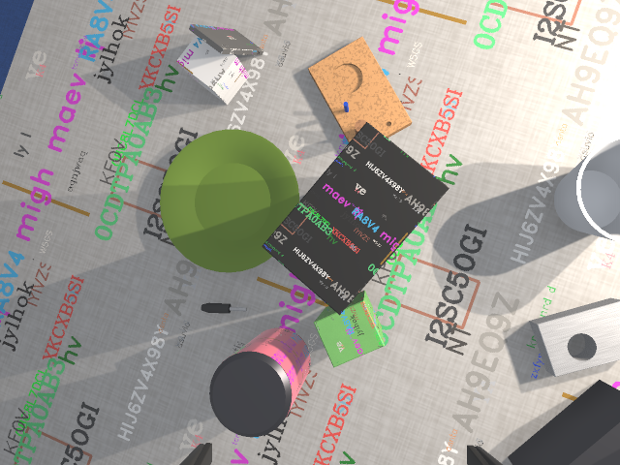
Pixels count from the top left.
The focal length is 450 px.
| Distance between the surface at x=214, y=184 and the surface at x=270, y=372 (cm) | 22.1 |
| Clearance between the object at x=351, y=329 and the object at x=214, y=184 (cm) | 7.4 |
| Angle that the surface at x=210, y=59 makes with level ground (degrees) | 0 |
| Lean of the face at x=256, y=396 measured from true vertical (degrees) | 90 |
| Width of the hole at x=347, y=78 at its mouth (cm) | 3.2 |
